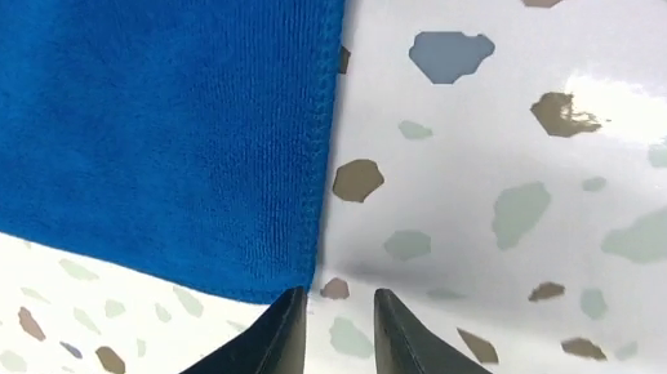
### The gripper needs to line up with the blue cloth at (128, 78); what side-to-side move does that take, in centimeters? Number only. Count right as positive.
-5.8

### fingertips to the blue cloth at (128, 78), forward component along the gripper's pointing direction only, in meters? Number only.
0.042

